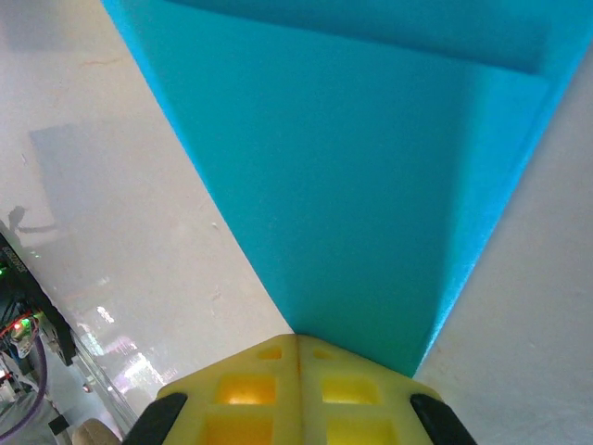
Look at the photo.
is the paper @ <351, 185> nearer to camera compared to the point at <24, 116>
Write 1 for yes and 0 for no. 1
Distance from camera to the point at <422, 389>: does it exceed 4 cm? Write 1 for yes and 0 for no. 1
